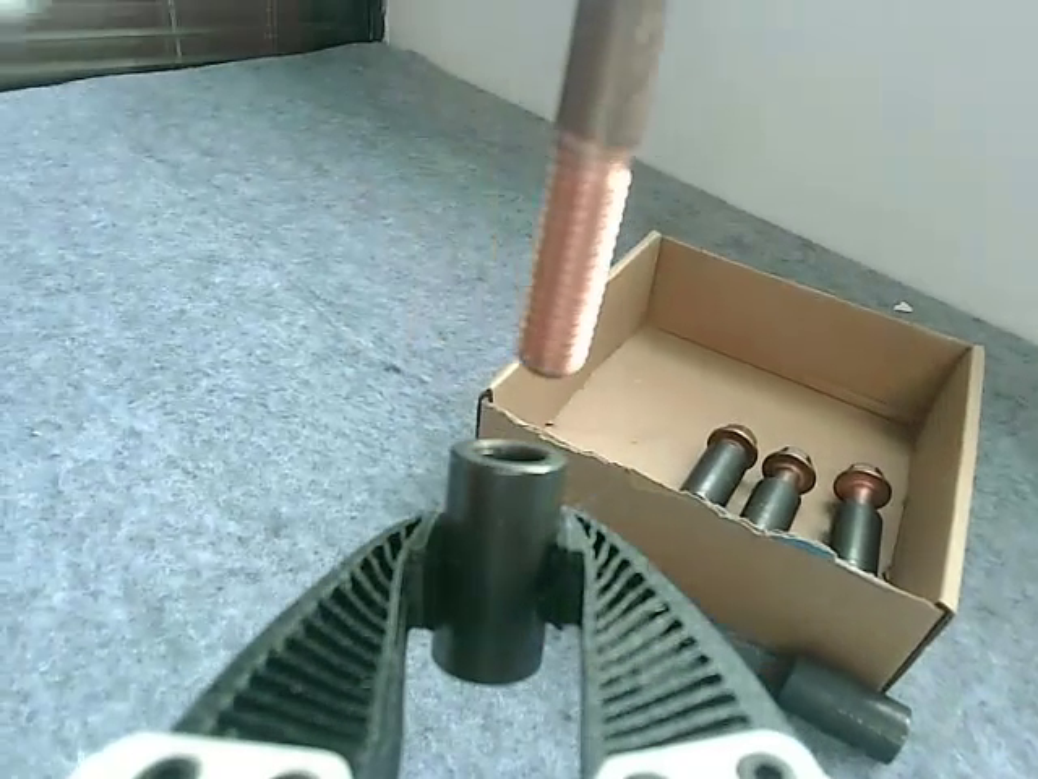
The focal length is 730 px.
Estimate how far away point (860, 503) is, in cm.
27.3
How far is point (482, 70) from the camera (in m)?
0.641
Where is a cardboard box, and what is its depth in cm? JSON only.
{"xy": [931, 489], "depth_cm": 26.7}
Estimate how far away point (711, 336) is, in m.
0.364
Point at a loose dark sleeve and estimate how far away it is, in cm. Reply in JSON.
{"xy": [840, 703], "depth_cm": 21.3}
